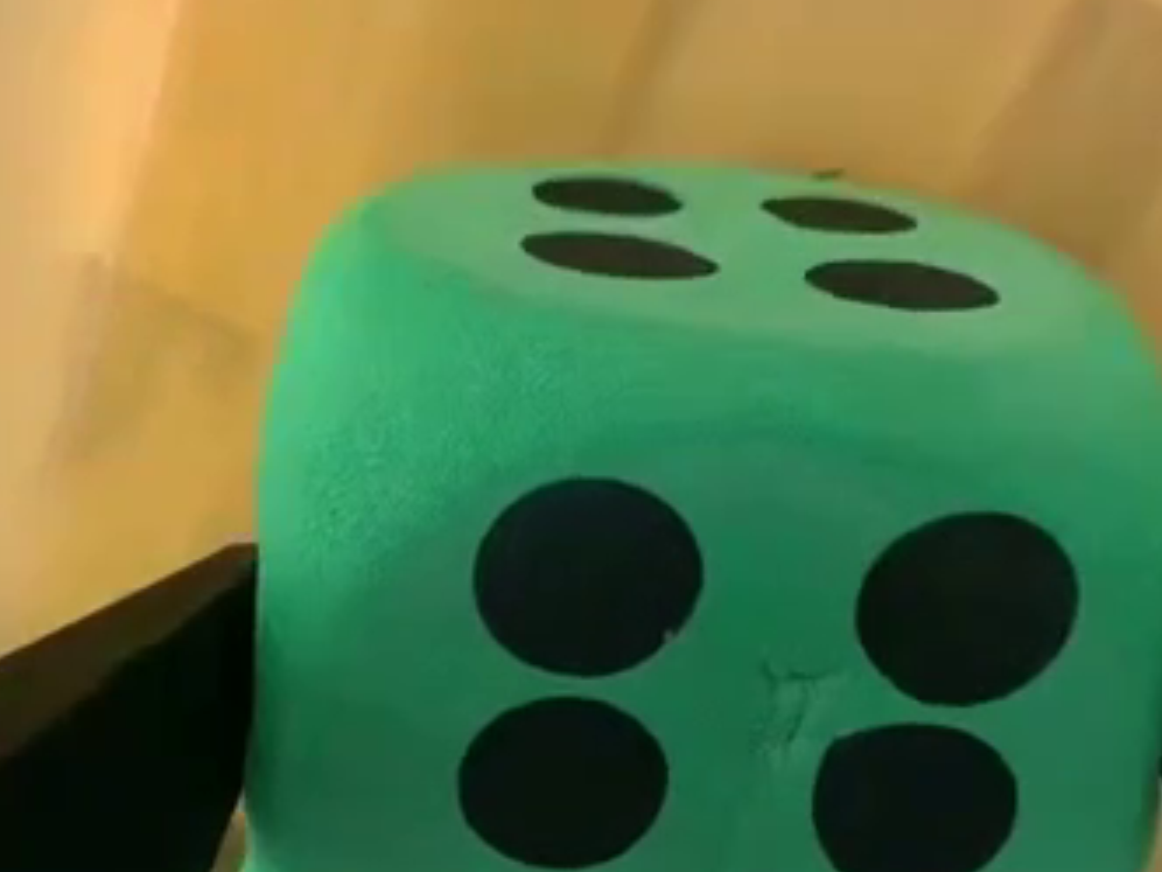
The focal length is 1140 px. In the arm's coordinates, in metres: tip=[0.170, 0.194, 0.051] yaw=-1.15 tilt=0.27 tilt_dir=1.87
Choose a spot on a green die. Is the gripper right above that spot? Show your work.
Green die: at (726, 607)
Spot straight below the gripper: (695, 586)
Error right in the picture ~ 0.007 m
Error up in the picture ~ 0.013 m
Picture right, in the arm's axes = (cos(yaw), sin(yaw)) = (cos(-1.15), sin(-1.15)) = (0.408, -0.913)
Picture up, in the arm's axes = (-sin(yaw), cos(yaw)) = (0.913, 0.408)
Move = error right * picture right + error up * picture up = 0.007 * (0.408, -0.913) + 0.013 * (0.913, 0.408) = (0.015, -0.001) m
New position = tip + move = (0.170, 0.194) + (0.015, -0.001) = (0.185, 0.193) m
Distance to move = sqrt(0.015**2 + (-0.001)**2) = 0.015 m
Lined up (within 0.02 m)? 0.015 < 0.02, so yes
